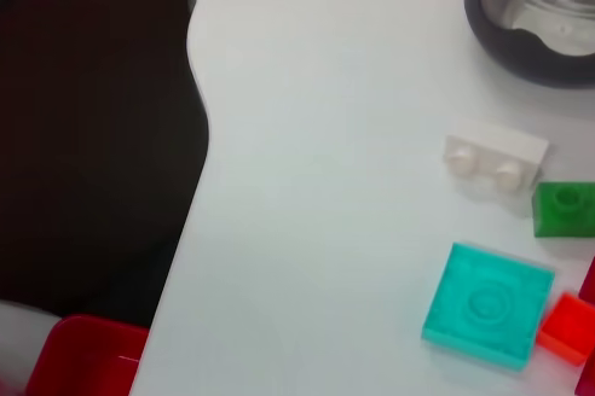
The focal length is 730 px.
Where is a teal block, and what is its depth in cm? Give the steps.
Location: (486, 310)
Opposite edges: (438, 289), (539, 323)
Size in pixels = √((539 - 438)² + (323 - 289)²) = 107 px
True size ≈ 3.1 cm
Distance from the camera = focal length · true size / size in pixels = 730 · 3.1 / 107 = 21.1 cm
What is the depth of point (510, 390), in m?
0.221
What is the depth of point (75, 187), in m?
0.822
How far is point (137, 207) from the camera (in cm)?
91.0
